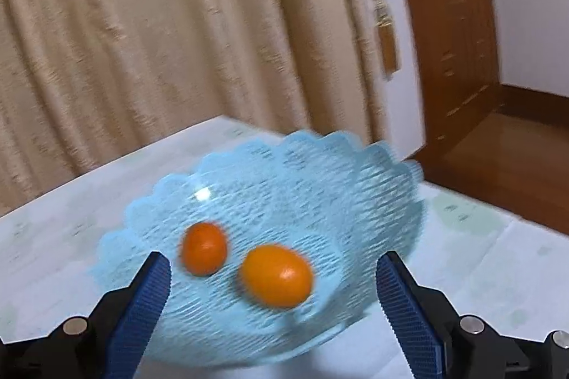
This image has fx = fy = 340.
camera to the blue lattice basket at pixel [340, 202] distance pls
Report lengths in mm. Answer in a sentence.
Looking through the camera, the blue lattice basket at pixel [340, 202] is about 258 millimeters away.
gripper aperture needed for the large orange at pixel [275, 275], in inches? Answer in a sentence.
The true width of the large orange at pixel [275, 275] is 1.8 inches.
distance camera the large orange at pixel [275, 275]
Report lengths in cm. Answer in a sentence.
The large orange at pixel [275, 275] appears at a camera distance of 19.2 centimeters.
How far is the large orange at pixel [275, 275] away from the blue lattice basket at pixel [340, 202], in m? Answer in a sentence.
The real-world distance between the large orange at pixel [275, 275] and the blue lattice basket at pixel [340, 202] is approximately 0.090 meters.
